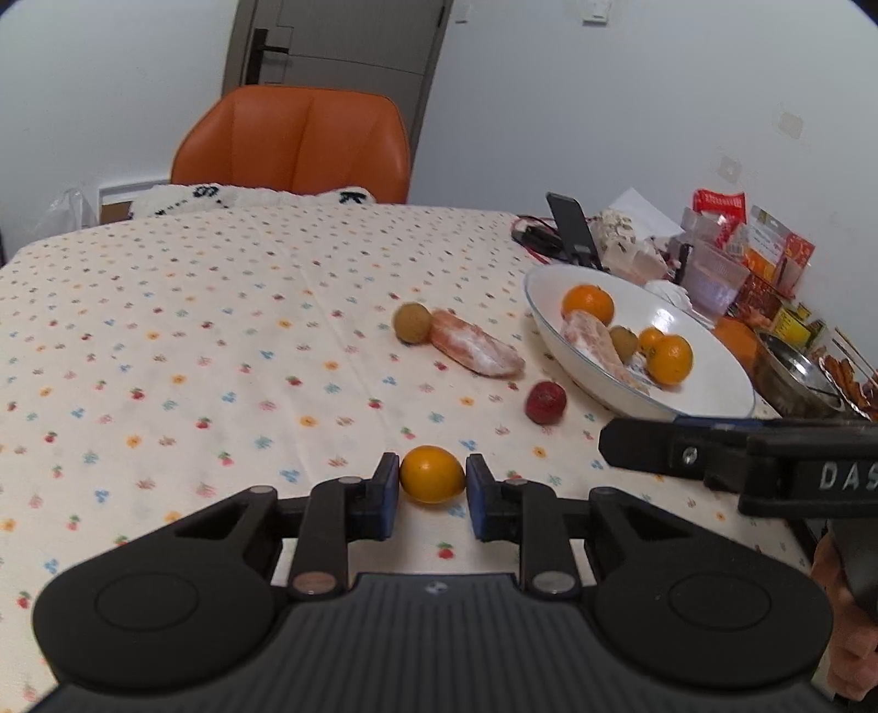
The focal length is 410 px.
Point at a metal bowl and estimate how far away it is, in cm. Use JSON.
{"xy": [778, 365], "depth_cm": 30.2}
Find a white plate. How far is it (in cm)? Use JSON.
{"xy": [718, 389], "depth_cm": 27.5}
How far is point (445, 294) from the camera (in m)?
0.328
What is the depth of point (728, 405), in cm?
24.8
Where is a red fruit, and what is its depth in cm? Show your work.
Location: (547, 399)
Edges: (537, 423), (554, 383)
Size in the image = √((554 - 537)² + (423 - 383)²) = 43 px
Physical size ≈ 2.5 cm
Depth = focal length · physical size / size in the image = 410 · 2.5 / 43 = 23.8 cm
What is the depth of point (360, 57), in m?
1.290
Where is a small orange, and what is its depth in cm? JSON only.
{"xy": [586, 298], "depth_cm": 30.5}
